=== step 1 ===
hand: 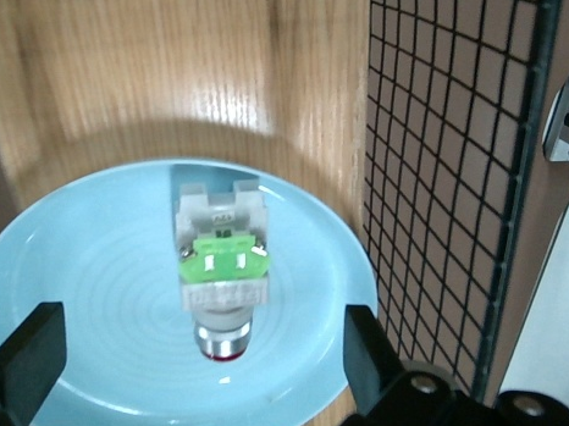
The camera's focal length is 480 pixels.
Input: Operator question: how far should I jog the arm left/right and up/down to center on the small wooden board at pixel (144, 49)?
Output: The offset is 2.4 cm to the left and 10.0 cm up.
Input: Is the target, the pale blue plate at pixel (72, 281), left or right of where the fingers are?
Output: Looks like left.
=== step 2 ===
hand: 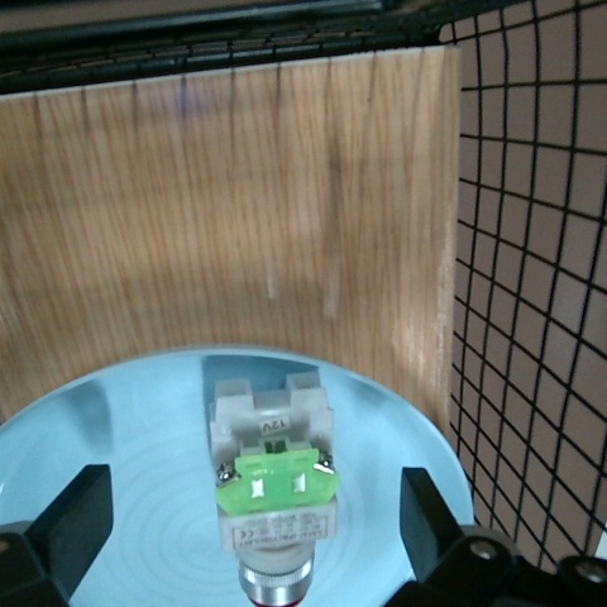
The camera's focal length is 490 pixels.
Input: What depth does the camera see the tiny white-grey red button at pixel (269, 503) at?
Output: It's roughly 14.6 cm from the lens.
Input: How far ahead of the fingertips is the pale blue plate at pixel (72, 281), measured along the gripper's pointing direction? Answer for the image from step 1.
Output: Estimated 5.7 cm.
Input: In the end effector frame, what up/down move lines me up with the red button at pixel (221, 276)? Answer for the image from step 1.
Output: Around 1.0 cm up, I think.
